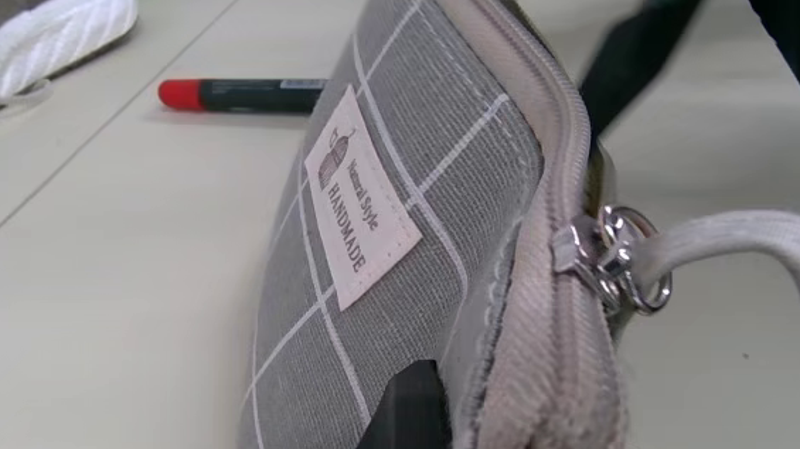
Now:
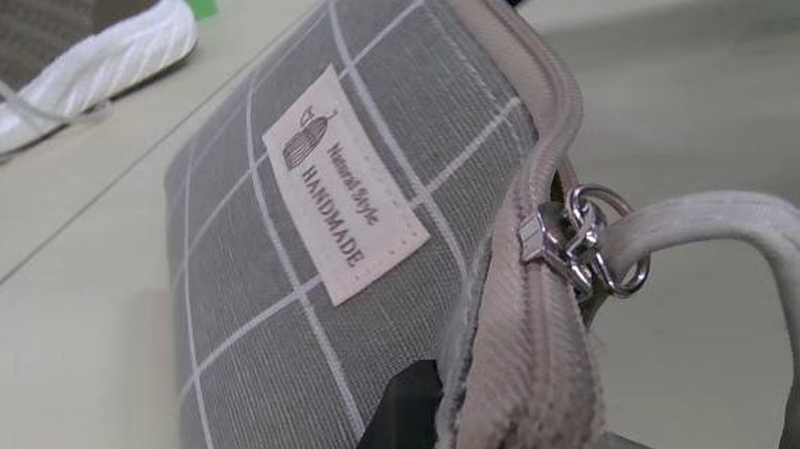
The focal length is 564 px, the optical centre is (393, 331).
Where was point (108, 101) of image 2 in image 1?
[47, 80]
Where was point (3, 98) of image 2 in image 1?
out of view
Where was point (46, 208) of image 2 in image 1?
out of view
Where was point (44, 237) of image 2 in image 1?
out of view
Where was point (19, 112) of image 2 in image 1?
out of view
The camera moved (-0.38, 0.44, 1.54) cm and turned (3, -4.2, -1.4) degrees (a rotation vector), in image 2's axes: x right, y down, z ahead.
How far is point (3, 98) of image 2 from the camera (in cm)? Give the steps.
In image 1: out of view, so can't triangulate
Estimated depth ≈ 34.4 cm
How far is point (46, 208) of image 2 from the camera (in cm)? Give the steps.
In image 1: out of view, so can't triangulate
Estimated depth ≈ 30.2 cm
